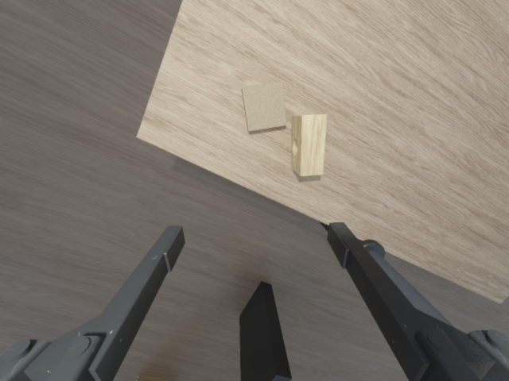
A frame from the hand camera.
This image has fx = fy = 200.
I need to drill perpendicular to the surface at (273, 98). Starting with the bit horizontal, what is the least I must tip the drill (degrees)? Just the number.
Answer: 90
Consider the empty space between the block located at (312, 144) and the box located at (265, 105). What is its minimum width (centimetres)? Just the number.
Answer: 1.7
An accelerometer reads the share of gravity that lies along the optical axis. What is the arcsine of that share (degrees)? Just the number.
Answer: 71
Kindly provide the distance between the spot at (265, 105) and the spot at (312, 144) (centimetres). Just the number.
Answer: 12.1
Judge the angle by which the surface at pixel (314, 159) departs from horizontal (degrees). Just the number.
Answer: 0
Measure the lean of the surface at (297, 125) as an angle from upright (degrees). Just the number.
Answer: 1
